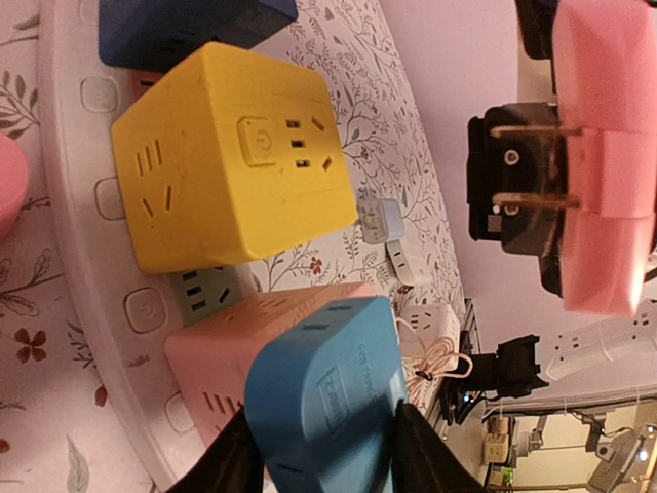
[request] Using column numbers that increase to the right, is the column of the white plug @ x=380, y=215 the bigger number compared with the pink socket block @ x=210, y=354?
[reply] yes
[request] Which half of the frame is the better place to drop a tool that must not touch the pink socket block @ x=210, y=354, left or right?
[reply] right
[request] Suppose someone insists the pink socket block @ x=210, y=354 is not closer to the camera than the white plug. Are they wrong or right?
[reply] wrong
[request] If the white plug and the pink socket block @ x=210, y=354 were slid sideways until both sat on one line of sight from the camera, which would be hidden behind the other, the pink socket block @ x=210, y=354 or the white plug?
[reply] the white plug
[request] When listing objects in order starting from the image's left edge, does the white plug come after or before the gripper?
[reply] after
